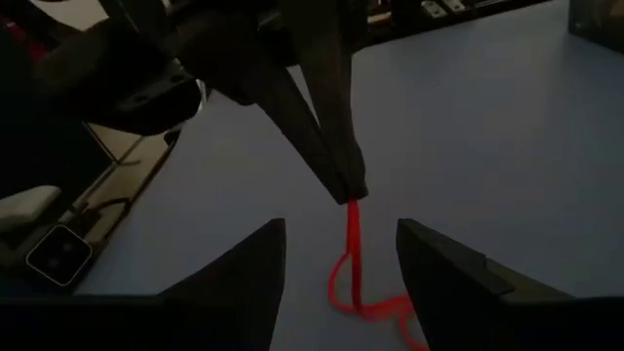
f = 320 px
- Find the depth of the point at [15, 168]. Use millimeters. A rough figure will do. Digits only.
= 1861
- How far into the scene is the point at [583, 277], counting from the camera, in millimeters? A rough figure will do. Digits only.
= 176
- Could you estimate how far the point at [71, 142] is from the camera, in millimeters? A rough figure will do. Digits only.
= 2170
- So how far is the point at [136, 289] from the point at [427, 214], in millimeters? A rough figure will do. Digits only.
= 243
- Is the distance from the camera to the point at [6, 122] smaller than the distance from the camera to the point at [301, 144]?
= no
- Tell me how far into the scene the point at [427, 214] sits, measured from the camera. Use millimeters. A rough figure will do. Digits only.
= 240
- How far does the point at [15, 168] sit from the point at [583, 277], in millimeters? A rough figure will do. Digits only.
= 2562
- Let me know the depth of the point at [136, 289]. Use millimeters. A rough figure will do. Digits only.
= 262
